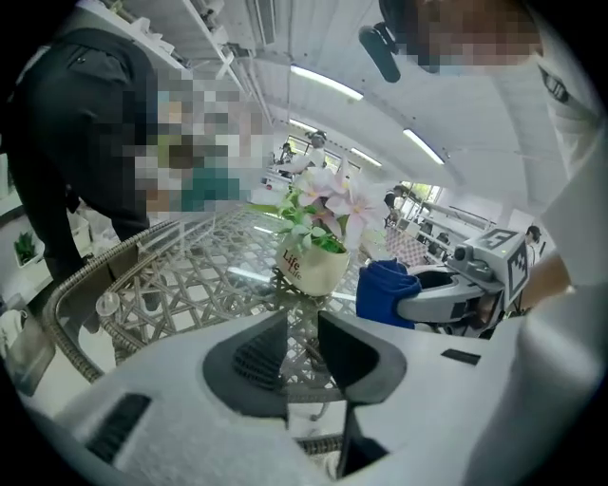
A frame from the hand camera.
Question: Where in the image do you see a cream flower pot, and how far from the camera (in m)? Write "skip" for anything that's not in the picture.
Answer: (312, 270), 0.23 m

